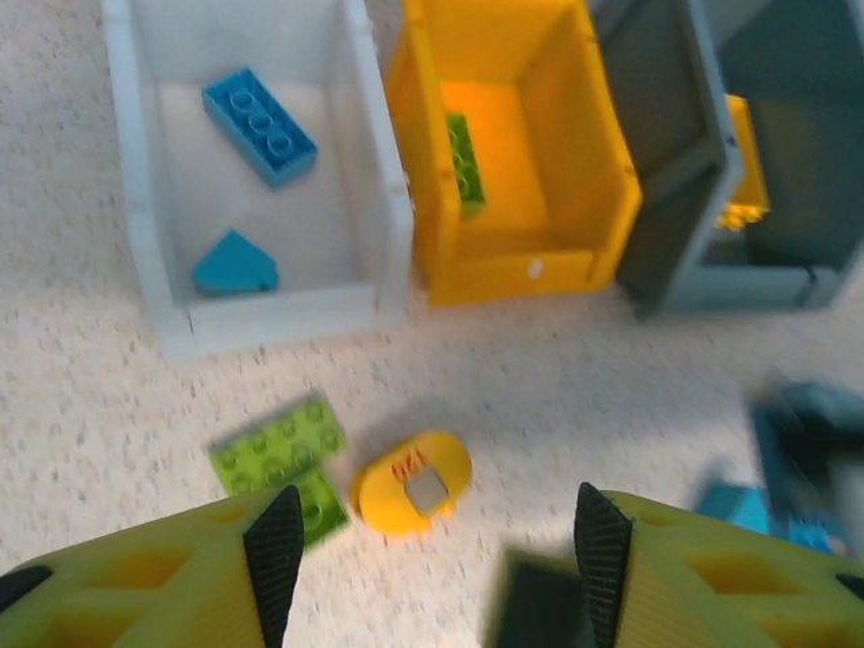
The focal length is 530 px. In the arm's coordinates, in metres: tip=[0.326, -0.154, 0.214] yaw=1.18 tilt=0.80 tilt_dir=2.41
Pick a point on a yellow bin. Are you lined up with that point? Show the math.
Yellow bin: at (515, 66)
Spot straight below the gripper: (318, 484)
Gap right in the picture ≈ 0.115 m
Gap up in the picture ≈ 0.278 m
Picture right, in the arm's axes = (cos(yaw), sin(yaw)) = (cos(1.18), sin(1.18)) = (0.381, 0.925)
Picture up, in the arm's axes = (-sin(yaw), cos(yaw)) = (-0.925, 0.381)
Move = gap right · picture right + gap up · picture up = 0.115 · (0.381, 0.925) + 0.278 · (-0.925, 0.381) = (-0.213, 0.212) m
New position = tip + move = (0.326, -0.154) + (-0.213, 0.212) = (0.113, 0.058) m
Distance to move = √((-0.213)² + 0.212²) = 0.301 m
Lined up (within 0.02 m)? 0.301 ≥ 0.02, so no
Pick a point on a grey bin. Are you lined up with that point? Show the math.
Grey bin: at (793, 60)
Spot straight below the gripper: (318, 484)
Gap right in the picture ≈ 0.310 m
Gap up in the picture ≈ 0.294 m
Picture right, in the arm's axes = (cos(yaw), sin(yaw)) = (cos(1.18), sin(1.18)) = (0.381, 0.925)
Picture up, in the arm's axes = (-sin(yaw), cos(yaw)) = (-0.925, 0.381)
Move = gap right · picture right + gap up · picture up = 0.310 · (0.381, 0.925) + 0.294 · (-0.925, 0.381) = (-0.154, 0.399) m
New position = tip + move = (0.326, -0.154) + (-0.154, 0.399) = (0.172, 0.245) m
Distance to move = √((-0.154)² + 0.399²) = 0.428 m
Lined up (within 0.02 m)? 0.428 ≥ 0.02, so no
